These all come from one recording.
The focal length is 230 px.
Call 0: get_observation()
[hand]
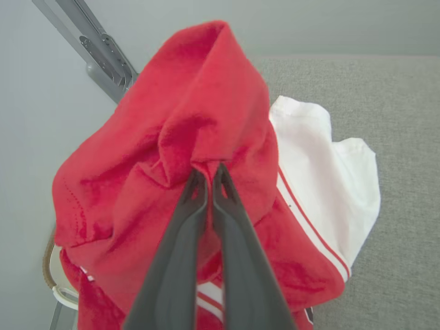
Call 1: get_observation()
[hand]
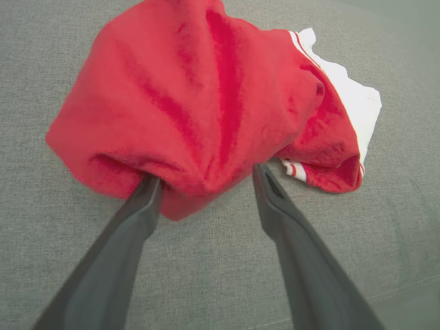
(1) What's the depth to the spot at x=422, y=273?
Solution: 23.8 centimetres.
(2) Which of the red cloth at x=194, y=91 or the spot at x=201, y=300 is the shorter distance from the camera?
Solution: The red cloth at x=194, y=91.
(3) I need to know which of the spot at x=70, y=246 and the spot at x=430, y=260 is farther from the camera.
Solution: The spot at x=430, y=260.
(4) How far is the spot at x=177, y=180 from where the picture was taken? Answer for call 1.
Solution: 9.5 centimetres.
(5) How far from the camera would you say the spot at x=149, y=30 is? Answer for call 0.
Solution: 58.7 centimetres.
